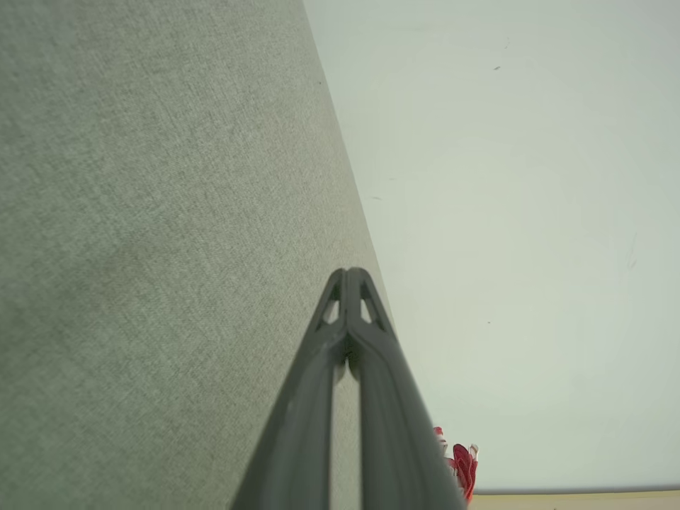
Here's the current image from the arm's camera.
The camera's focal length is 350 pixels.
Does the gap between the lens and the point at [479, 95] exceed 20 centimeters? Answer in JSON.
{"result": true}

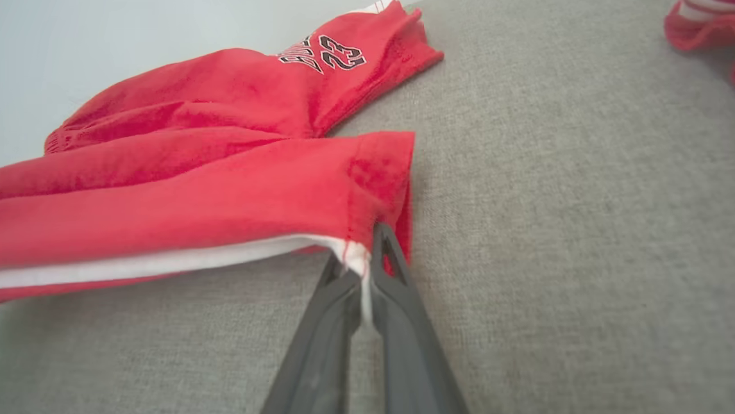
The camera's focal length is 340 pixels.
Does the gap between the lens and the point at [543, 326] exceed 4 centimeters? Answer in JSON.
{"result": true}

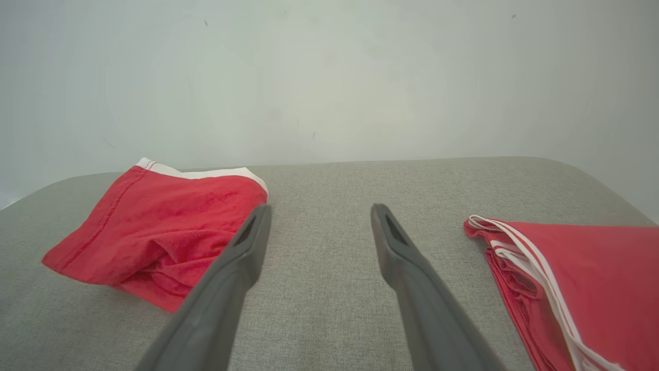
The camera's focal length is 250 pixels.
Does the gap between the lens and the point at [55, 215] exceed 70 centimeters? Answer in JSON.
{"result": false}

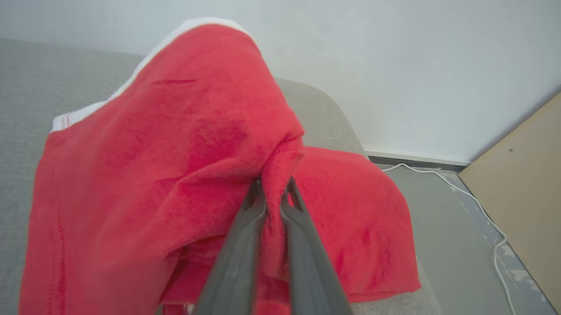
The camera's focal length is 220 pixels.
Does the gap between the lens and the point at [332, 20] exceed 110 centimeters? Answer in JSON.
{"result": false}

